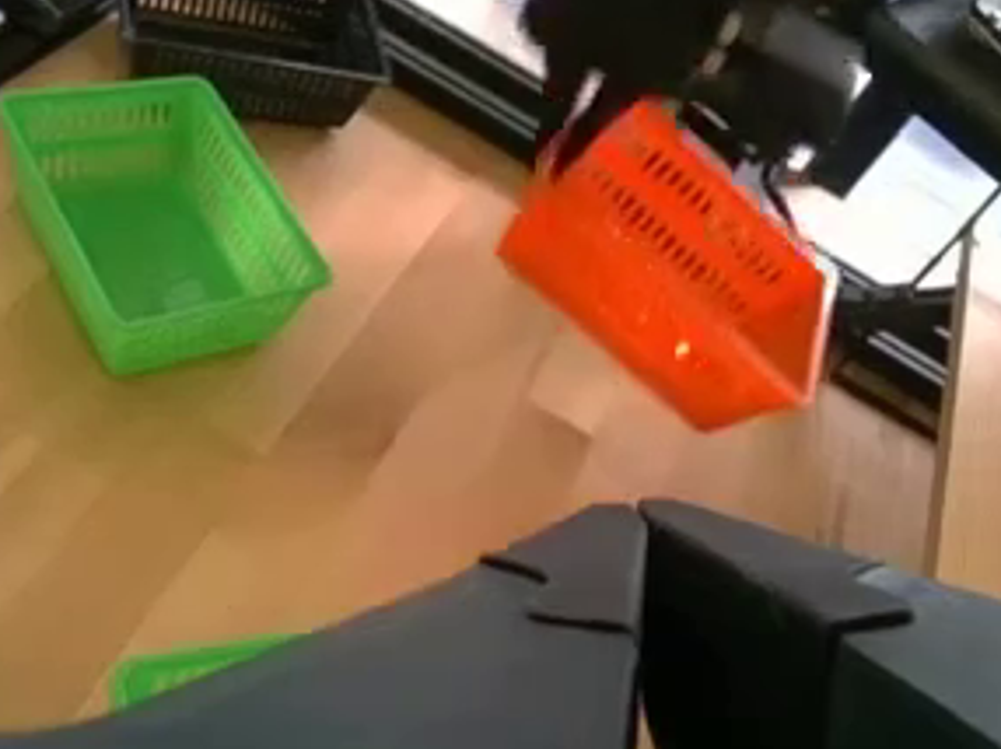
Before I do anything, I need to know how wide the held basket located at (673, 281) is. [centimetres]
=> 10.0 centimetres
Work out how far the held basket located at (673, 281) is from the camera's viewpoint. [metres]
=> 0.536 metres
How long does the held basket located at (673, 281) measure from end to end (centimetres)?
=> 15.4 centimetres
